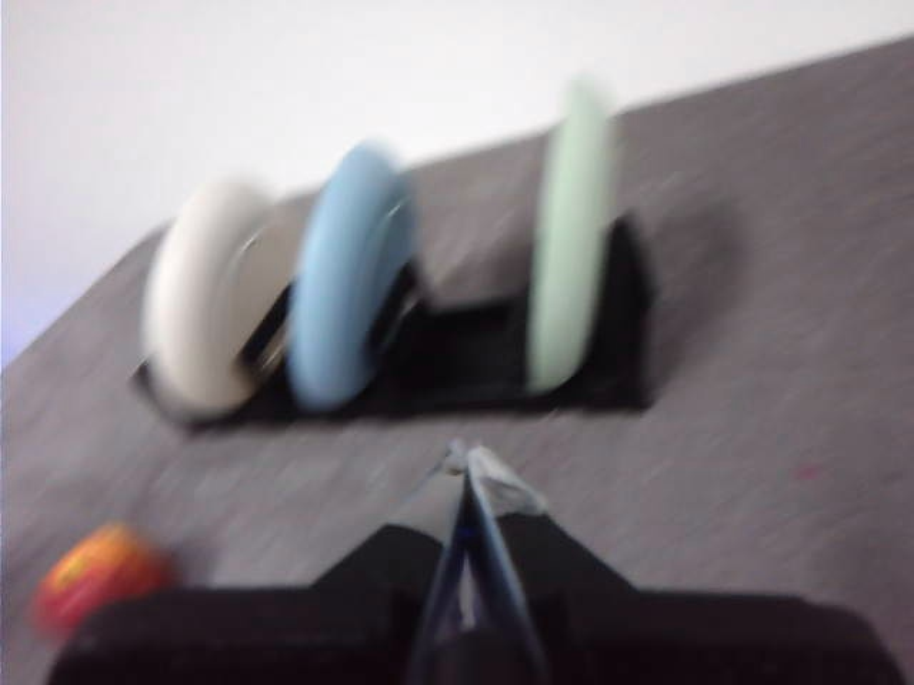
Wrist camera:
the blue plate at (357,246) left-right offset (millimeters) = 65 to the left
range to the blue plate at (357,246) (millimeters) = 380
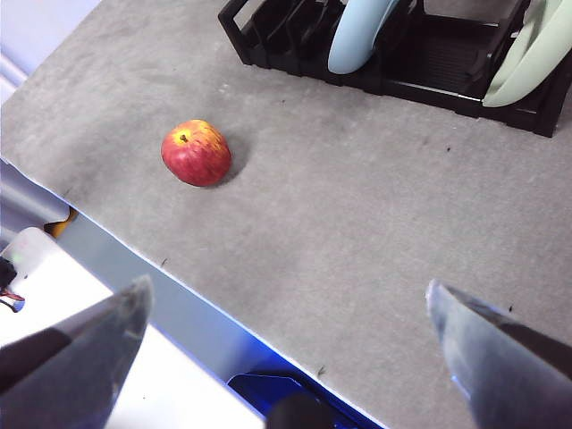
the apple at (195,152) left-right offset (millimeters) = 105 to the left
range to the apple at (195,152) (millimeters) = 438
